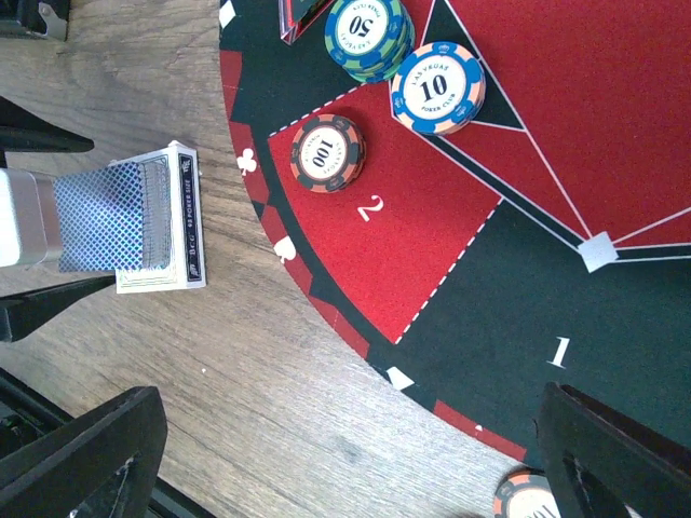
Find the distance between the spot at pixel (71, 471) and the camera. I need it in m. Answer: Somewhere near 0.065 m.
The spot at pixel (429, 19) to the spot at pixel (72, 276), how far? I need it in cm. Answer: About 31.7 cm.
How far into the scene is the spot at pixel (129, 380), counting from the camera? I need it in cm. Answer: About 30.8 cm from the camera.
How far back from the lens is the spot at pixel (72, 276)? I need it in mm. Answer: Around 334 mm.
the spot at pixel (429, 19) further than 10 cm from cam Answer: Yes.
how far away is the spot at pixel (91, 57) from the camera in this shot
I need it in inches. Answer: That's 12.6 in.
